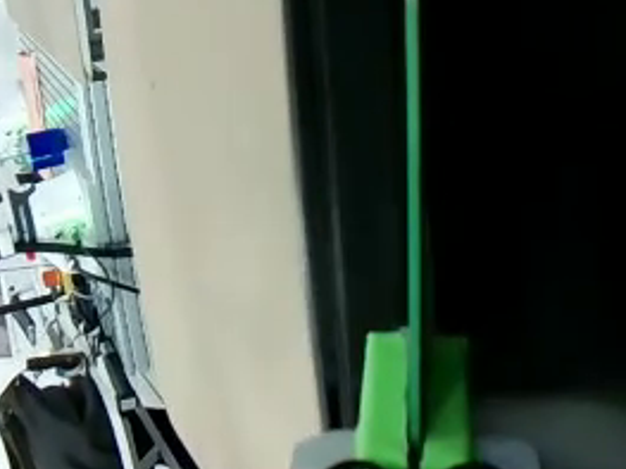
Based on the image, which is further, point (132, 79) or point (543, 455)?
point (132, 79)

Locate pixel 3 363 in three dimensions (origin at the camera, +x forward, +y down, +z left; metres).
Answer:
(2.932, 0.476, 1.122)

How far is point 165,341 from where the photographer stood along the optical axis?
1.820ft

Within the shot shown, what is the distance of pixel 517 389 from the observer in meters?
0.188

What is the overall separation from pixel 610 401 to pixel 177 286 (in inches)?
13.81

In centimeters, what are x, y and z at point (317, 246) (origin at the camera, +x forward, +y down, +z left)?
(19.7, 0.3, -0.1)

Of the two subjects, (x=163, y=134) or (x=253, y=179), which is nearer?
(x=253, y=179)

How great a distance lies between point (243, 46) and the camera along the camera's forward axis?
0.301m

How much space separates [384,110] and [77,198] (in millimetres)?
1474

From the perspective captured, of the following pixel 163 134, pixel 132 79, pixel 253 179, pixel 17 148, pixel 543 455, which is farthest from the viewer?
pixel 17 148

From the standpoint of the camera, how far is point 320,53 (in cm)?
17.7

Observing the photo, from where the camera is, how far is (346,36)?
6.94 inches

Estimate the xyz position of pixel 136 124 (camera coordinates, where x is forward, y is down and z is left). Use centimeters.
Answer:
(47.9, -6.1, 10.2)

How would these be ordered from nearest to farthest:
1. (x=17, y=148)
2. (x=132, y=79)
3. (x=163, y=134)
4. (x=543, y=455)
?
(x=543, y=455) → (x=163, y=134) → (x=132, y=79) → (x=17, y=148)

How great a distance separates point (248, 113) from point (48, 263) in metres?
1.480

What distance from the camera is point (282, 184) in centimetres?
30.0

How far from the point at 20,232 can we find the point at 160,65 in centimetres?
123.5

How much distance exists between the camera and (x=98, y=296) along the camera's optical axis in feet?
5.467

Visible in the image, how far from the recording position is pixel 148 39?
0.417 m

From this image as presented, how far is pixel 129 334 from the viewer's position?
5.423 ft

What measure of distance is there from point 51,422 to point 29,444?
3.01 inches

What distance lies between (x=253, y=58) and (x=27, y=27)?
176.3 centimetres
